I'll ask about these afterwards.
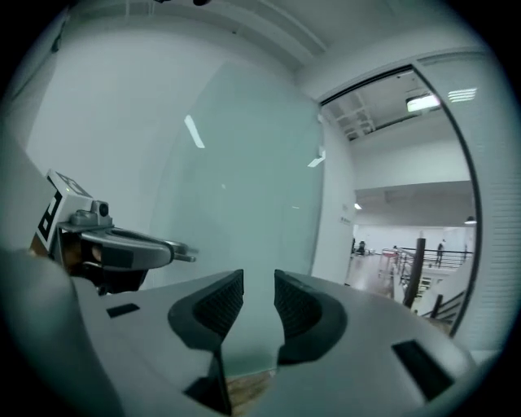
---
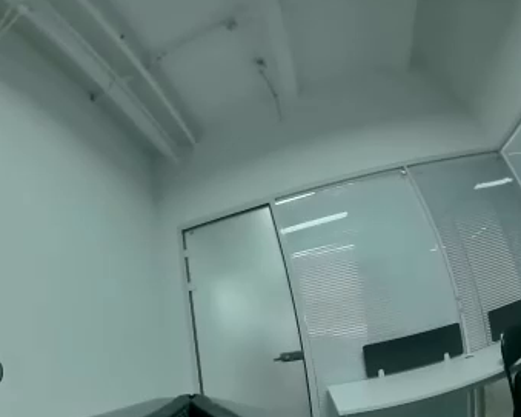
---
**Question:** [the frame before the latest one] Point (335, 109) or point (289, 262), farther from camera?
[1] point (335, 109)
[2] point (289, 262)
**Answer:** 1

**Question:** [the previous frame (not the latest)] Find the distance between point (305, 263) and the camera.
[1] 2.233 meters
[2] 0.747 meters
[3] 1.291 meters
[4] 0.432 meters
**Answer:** 2

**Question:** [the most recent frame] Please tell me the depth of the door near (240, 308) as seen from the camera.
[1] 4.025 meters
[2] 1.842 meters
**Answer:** 2

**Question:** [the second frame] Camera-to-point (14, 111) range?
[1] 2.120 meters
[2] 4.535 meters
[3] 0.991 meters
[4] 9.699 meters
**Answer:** 3

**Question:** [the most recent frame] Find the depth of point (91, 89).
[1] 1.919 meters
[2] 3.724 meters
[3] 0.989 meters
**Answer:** 1

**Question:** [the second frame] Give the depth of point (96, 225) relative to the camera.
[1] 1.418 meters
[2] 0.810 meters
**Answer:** 1

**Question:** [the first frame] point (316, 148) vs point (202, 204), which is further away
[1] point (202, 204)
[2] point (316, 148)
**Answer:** 2

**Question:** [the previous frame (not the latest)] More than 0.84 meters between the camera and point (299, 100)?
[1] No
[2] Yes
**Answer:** 2

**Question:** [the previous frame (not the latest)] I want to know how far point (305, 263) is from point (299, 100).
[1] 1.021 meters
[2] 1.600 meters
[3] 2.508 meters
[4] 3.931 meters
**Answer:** 2

